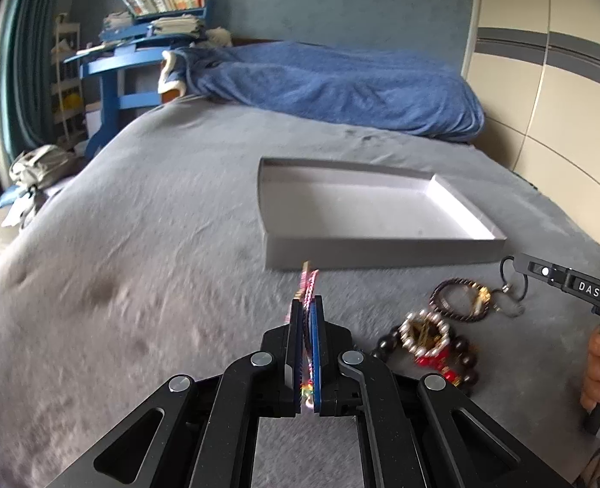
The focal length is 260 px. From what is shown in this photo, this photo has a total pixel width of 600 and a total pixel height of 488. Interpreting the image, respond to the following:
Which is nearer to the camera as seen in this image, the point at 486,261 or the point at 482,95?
the point at 486,261

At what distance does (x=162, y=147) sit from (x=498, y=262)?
0.600 metres

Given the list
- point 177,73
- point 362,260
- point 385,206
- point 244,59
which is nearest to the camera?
point 362,260

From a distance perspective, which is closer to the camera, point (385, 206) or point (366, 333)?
point (366, 333)

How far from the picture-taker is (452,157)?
28.41 inches

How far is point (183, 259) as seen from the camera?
223 mm

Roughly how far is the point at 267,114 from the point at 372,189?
592 mm

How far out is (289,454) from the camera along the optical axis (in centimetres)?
10.9

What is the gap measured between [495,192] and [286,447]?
691 mm

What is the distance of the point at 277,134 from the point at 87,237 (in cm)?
47.9

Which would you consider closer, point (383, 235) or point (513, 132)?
point (383, 235)

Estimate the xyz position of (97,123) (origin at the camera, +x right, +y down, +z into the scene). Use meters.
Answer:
(-1.406, -0.817, 1.279)

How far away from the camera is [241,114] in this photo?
0.759 meters

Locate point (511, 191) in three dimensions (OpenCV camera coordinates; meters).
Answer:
(0.607, -0.150, 0.569)

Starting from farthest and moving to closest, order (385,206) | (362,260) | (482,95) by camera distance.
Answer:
(482,95) > (385,206) > (362,260)

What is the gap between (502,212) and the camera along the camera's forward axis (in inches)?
16.72

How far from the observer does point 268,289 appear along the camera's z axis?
20.9 cm

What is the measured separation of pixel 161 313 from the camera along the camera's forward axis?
17.4cm

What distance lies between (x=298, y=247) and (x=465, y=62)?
231.6 cm

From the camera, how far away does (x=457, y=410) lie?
48 mm

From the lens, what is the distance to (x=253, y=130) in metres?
0.592

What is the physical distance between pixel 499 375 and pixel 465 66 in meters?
2.326

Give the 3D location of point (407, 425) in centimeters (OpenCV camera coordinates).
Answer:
(2.4, 4.1, 4.6)
